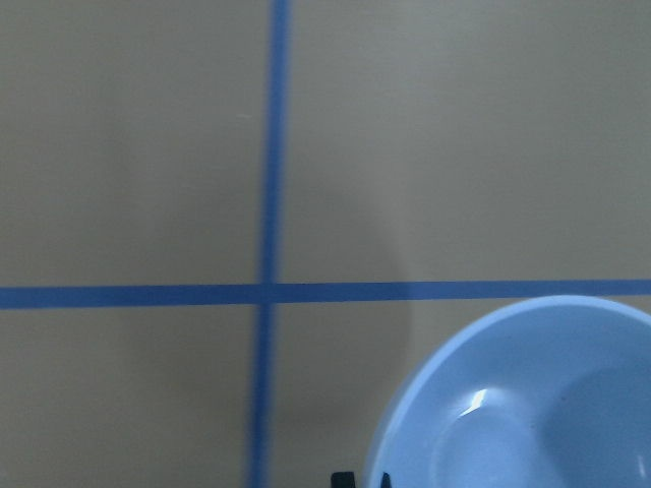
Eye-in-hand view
Is the surface at (649,195) more in the foreground than the surface at (175,71)?
1) No
2) Yes
1) No
whats closer to the camera the surface at (546,179) or the surface at (44,279)
1) the surface at (44,279)
2) the surface at (546,179)
1) the surface at (44,279)
Give me the range from the camera to the surface at (560,369).
1) 19 cm
2) 4 cm
3) 9 cm
1) 19 cm
